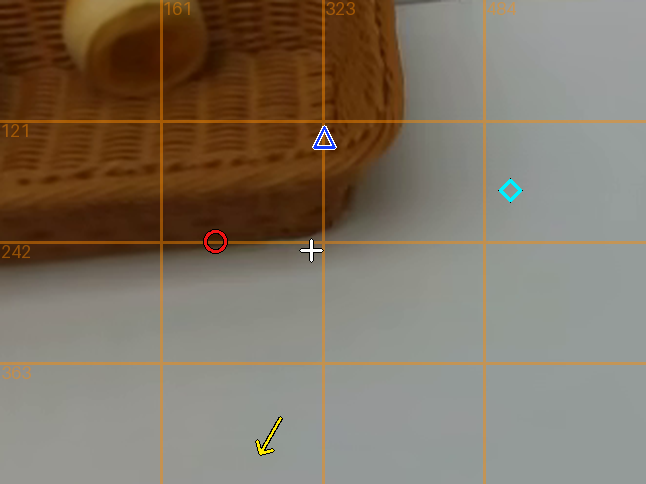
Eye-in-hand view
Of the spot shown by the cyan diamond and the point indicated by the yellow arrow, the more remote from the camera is the spot shown by the cyan diamond.
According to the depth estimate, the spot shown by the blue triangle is 616 mm from the camera.
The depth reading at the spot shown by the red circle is 545 mm.
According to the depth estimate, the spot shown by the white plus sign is 543 mm from the camera.
